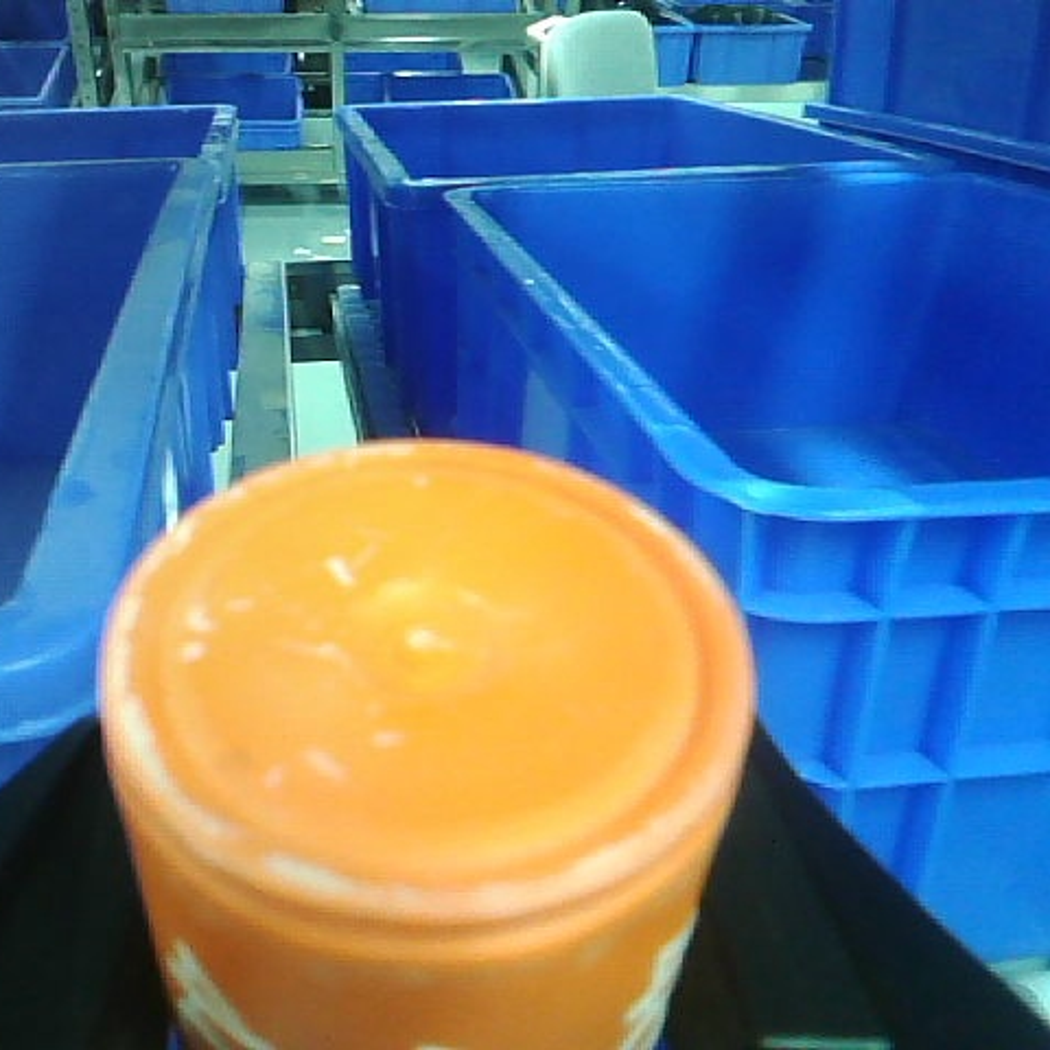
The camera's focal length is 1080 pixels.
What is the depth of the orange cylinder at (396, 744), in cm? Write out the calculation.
True size: about 4.6 cm
Opposite edges: (106, 744), (749, 744)
Size in pixels = 749 - 106 = 643 px
Distance = focal length * true size / size in pixels = 1080 * 4.6 / 643 = 7.7 cm
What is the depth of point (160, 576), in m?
0.088
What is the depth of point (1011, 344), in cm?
58.6
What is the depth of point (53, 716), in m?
0.184
